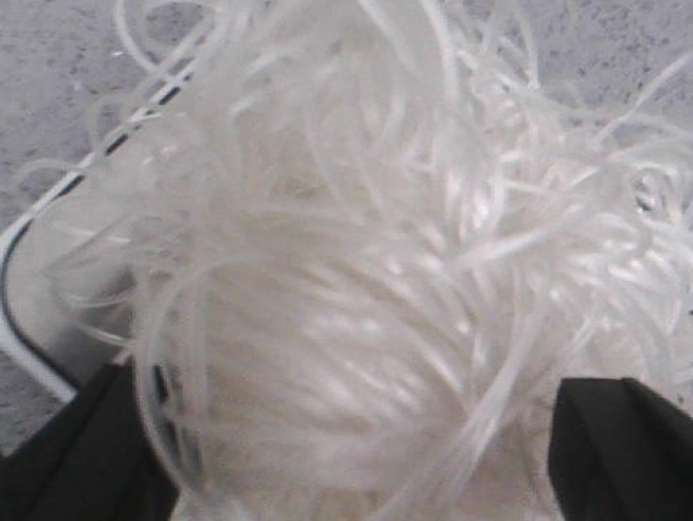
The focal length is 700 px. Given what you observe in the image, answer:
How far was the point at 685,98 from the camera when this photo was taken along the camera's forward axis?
0.817 feet

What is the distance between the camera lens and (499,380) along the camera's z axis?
109 millimetres

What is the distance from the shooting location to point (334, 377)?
0.108m

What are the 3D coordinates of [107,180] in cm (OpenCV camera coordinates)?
(-5.8, -2.0, 17.6)

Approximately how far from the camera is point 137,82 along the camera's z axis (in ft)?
0.727

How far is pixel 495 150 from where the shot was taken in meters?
0.124

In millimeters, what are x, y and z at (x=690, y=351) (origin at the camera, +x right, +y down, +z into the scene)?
(95, 25, 192)

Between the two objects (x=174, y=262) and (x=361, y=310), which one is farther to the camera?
(x=174, y=262)

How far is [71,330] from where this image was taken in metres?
0.174

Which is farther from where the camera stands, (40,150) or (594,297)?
(40,150)

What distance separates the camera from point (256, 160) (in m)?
0.126

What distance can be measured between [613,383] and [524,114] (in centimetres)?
5.2

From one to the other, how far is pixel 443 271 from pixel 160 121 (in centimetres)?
8.8

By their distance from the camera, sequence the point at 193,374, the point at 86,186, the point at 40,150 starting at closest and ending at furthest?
the point at 193,374
the point at 86,186
the point at 40,150

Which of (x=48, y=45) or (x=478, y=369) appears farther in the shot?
(x=48, y=45)

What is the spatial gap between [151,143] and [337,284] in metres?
0.079

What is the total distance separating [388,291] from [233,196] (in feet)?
0.111

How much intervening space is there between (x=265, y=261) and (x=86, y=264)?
0.257 ft

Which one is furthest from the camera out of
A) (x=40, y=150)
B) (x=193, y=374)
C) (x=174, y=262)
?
(x=40, y=150)

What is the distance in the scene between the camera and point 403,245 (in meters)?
0.112

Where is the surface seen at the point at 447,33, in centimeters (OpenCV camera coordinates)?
(1.8, -4.0, 12.4)

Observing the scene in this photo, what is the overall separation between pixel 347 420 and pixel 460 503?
0.025m

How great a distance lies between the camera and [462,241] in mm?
114
